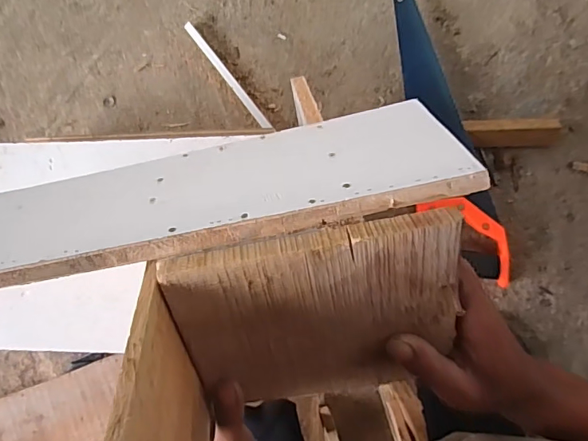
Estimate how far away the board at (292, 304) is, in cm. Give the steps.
Endpoints: (166, 306), (460, 259)
Actual span ≈ 19.8 cm
Span in pixels = √((460 − 166)² + (306 − 259)²) = 298 px
Focal length ≈ 460 px
Distance from the camera = focal length × actual span / span in pixels = 460 × 19.8 / 298 = 30.6 cm
